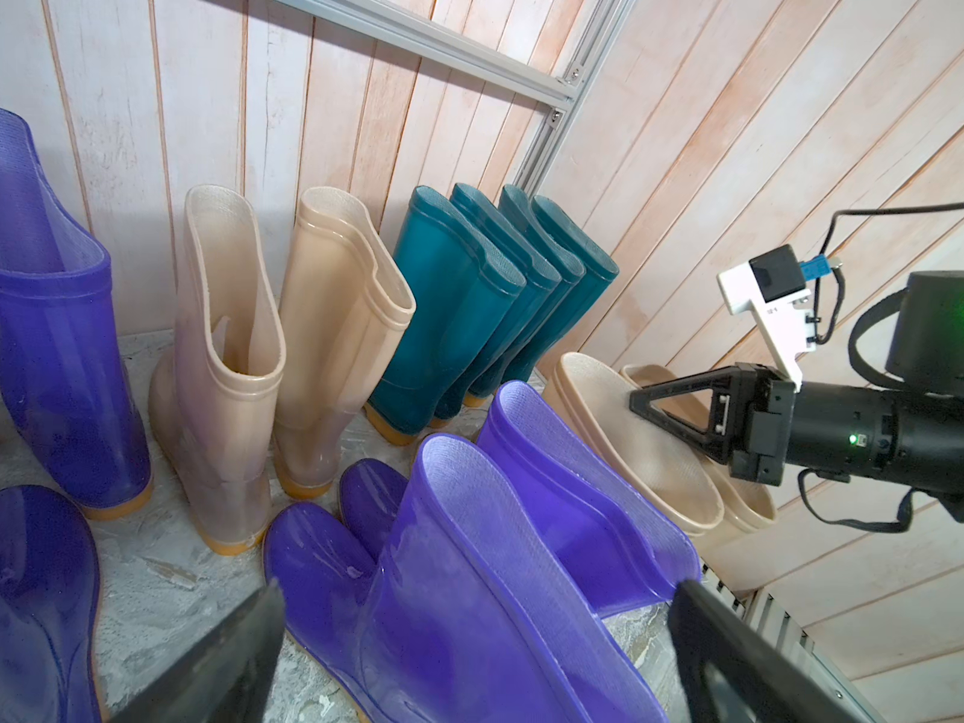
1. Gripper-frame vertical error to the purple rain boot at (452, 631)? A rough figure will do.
Go 12cm down.
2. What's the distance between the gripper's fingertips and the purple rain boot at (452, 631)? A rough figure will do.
14cm, roughly.
